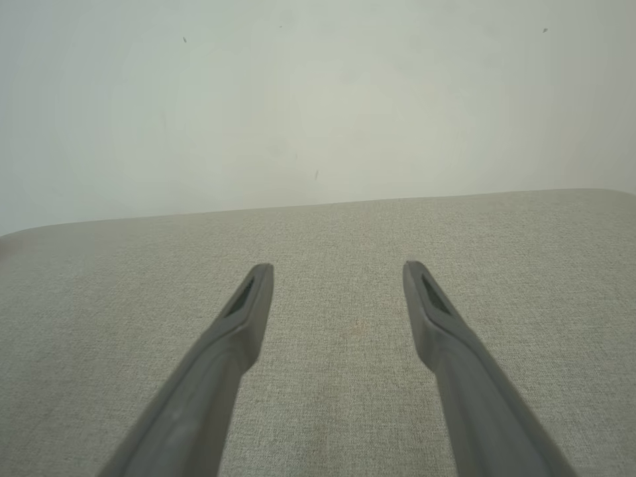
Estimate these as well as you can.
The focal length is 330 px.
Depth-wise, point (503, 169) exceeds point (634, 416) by 428 mm.
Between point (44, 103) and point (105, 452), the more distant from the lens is point (44, 103).
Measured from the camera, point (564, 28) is 471 mm away.
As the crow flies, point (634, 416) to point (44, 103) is 956 mm.
